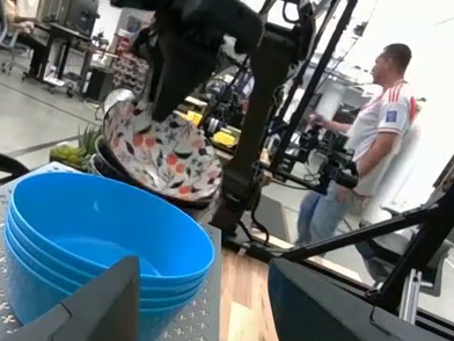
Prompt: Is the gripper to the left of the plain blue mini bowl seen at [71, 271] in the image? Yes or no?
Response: no

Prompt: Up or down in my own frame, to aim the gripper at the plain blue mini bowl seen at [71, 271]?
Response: down

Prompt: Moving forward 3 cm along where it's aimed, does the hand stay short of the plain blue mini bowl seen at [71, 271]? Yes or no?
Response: yes

